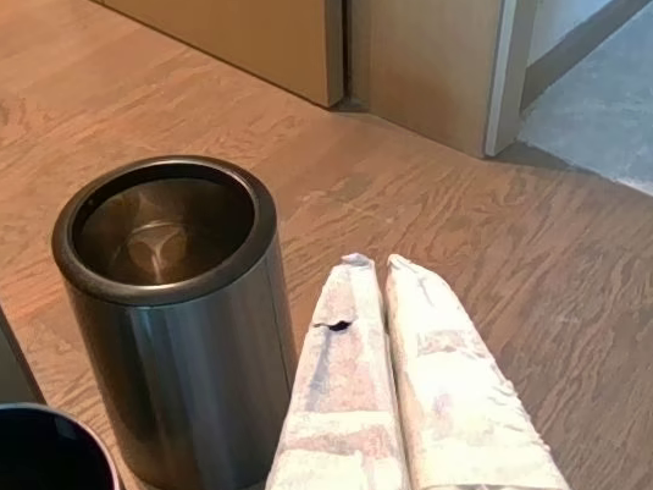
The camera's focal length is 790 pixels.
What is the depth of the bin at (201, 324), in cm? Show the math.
Physical span ≈ 19.6 cm
Endpoints: (83, 340), (288, 313)
Apparent span = √((288 - 83)² + (340 - 313)²) = 207 px
Depth = focal length × physical span / apparent span = 790 × 19.6 / 207 = 74.8 cm
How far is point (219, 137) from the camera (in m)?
1.360
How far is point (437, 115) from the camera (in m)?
1.296
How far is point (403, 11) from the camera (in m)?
1.217
